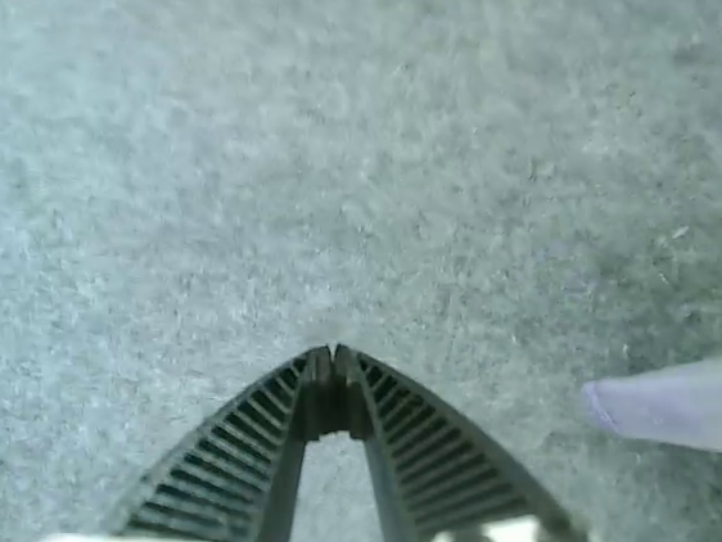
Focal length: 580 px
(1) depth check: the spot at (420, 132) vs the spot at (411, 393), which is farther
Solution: The spot at (420, 132).
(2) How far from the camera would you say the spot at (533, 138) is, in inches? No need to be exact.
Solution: 11 in.
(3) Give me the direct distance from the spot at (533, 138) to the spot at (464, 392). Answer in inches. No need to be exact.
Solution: 5 in.
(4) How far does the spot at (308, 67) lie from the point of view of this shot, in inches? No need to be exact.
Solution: 11 in.
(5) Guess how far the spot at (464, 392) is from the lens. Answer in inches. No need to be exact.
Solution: 11 in.
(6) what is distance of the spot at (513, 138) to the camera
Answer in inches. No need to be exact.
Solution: 11 in.
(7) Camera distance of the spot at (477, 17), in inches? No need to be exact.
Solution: 11 in.
